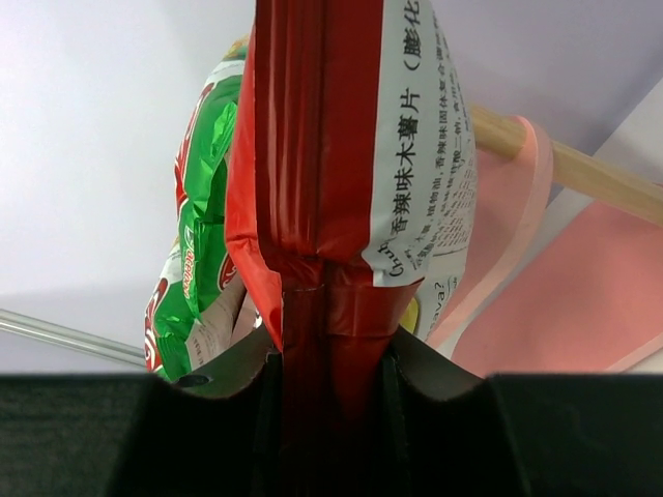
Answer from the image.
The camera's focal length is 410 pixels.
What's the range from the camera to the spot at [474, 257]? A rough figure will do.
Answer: About 330 millimetres from the camera.
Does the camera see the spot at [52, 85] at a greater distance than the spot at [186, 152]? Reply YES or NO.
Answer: YES
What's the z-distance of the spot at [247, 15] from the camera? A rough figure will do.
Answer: The spot at [247, 15] sits about 454 millimetres away.
